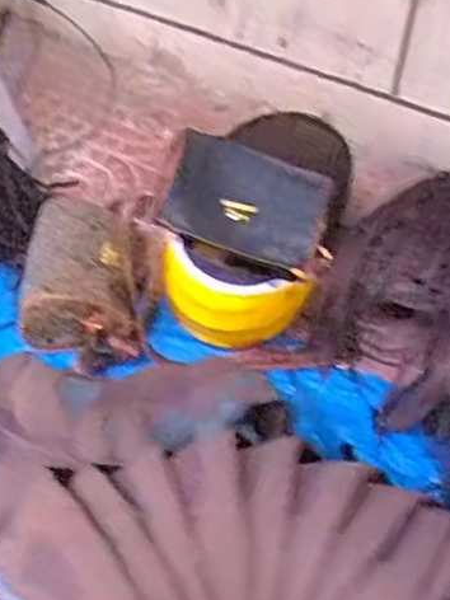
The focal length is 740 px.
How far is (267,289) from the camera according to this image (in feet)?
3.125

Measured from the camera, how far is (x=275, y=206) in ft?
3.276

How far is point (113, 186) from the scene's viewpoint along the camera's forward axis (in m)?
1.356

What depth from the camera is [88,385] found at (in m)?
0.827

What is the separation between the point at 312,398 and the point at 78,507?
0.585 m

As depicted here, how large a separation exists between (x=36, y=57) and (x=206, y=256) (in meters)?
0.656

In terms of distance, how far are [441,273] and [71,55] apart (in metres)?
0.805

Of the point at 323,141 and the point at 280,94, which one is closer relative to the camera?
the point at 323,141

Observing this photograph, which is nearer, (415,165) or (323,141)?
(323,141)

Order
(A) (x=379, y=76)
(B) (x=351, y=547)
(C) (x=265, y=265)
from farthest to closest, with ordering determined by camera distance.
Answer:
1. (A) (x=379, y=76)
2. (C) (x=265, y=265)
3. (B) (x=351, y=547)

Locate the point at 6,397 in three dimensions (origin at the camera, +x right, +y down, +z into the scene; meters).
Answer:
(-0.249, 0.112, 0.840)

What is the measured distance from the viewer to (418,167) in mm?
1417

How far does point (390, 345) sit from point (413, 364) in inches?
1.59

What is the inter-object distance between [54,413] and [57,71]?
825 millimetres

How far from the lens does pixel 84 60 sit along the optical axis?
1.401 meters

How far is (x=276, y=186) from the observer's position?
0.999 m

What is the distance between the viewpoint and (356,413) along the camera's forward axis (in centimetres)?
99.3

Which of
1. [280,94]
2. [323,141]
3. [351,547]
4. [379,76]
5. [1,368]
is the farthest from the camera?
[280,94]

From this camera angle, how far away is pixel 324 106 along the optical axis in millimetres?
1455

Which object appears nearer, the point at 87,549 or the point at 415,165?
the point at 87,549

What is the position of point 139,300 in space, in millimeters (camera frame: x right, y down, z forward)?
(-122, 3, 1058)

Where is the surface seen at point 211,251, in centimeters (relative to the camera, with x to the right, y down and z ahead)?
(-1.8, -6.2, 97.2)

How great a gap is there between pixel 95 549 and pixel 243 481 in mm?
111
